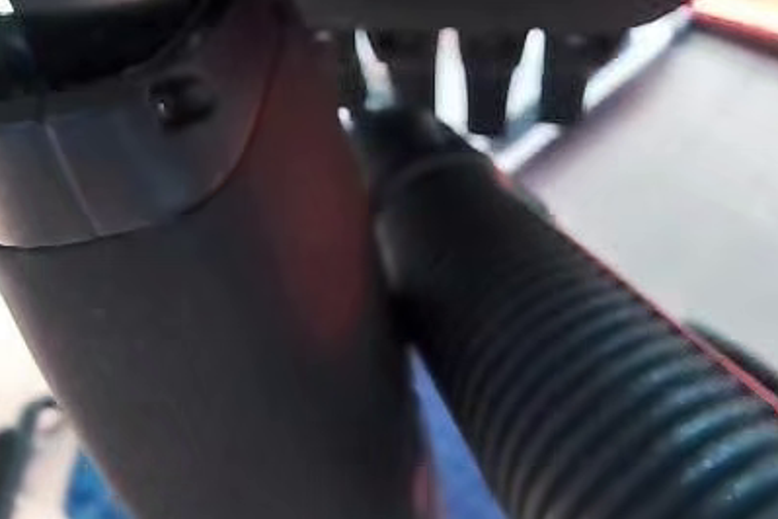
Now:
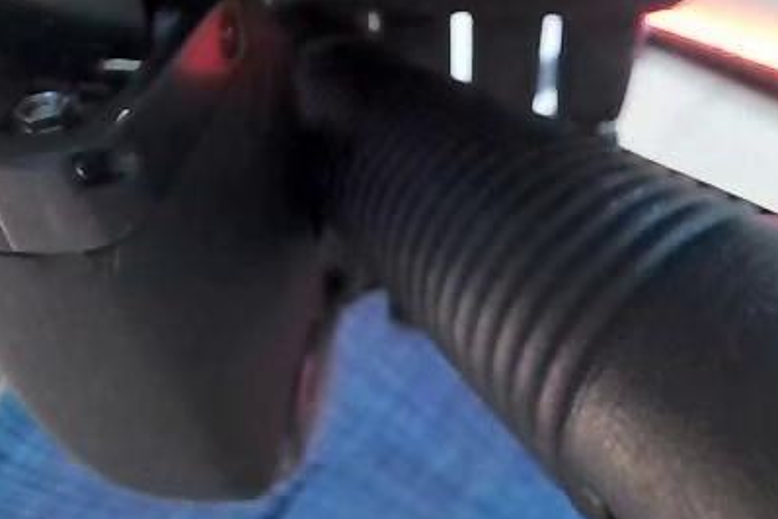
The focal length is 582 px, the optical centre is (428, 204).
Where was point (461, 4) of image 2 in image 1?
on the gripper
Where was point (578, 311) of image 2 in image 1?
on the gripper
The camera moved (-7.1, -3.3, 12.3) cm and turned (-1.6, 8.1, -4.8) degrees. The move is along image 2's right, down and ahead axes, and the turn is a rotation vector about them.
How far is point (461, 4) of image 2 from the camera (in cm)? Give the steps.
Same point in image 1: it moves with the camera, so can't triangulate
Depth ≈ 7.8 cm
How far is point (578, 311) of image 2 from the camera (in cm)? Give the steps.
Same point in image 1: it moves with the camera, so can't triangulate
Depth ≈ 6.0 cm
